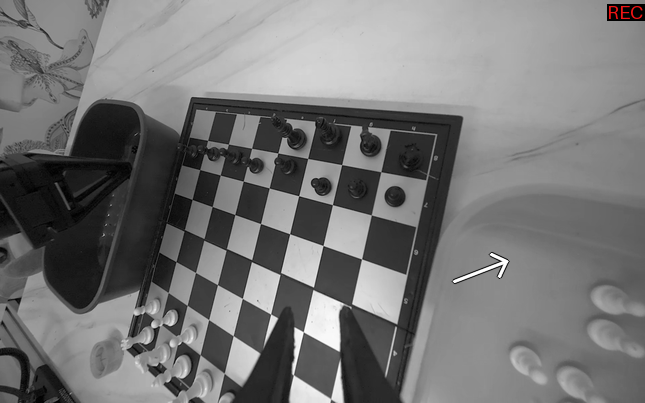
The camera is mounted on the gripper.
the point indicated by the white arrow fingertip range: 158 mm
